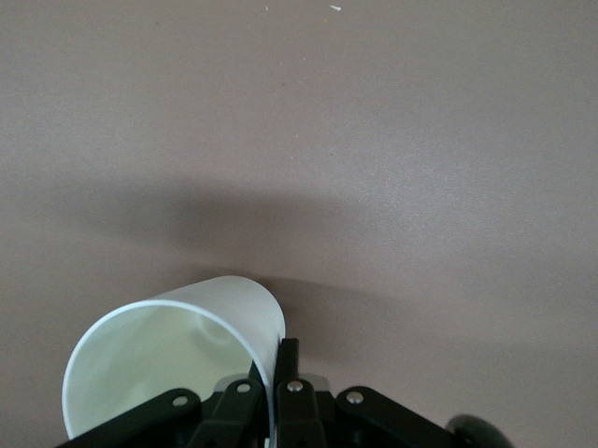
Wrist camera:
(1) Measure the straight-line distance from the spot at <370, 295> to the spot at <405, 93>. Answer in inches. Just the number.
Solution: 4.6
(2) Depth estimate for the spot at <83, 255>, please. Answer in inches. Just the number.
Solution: 8.7
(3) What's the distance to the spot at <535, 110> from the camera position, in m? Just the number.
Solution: 0.202
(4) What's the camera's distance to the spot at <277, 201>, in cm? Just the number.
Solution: 21.3
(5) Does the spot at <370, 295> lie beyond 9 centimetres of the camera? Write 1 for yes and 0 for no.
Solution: 1
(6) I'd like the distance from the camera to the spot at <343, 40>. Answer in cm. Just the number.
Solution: 20.5
